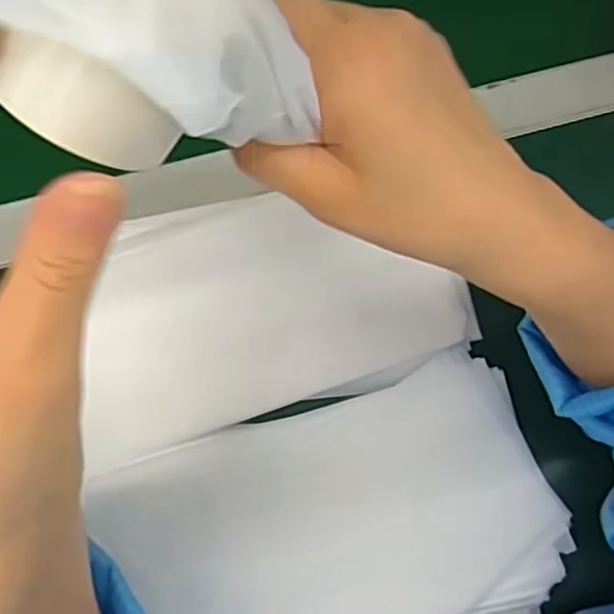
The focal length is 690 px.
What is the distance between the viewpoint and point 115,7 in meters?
0.147

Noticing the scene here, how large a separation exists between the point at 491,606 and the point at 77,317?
0.954 ft

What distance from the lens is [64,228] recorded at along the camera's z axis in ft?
0.520

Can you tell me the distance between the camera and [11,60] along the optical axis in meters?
0.163

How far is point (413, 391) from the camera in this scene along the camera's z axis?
0.401 metres

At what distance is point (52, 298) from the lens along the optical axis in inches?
6.60

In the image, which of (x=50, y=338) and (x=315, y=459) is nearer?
(x=50, y=338)

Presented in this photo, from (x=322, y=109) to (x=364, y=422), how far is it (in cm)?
23.6

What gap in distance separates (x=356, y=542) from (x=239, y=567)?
2.56 inches

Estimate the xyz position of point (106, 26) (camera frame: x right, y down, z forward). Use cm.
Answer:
(-4.3, -6.2, 14.7)

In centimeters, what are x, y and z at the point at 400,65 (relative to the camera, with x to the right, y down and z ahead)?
(2.9, -7.5, 20.5)

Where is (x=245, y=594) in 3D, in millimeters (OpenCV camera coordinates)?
(-32, 152, 396)

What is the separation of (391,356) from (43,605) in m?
0.235

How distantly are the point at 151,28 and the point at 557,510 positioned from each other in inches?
13.22

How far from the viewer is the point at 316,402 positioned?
40.9 centimetres

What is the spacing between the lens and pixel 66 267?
0.541ft

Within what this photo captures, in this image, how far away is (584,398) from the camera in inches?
11.99

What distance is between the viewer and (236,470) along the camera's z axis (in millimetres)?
404

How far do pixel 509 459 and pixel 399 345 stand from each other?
0.089 m
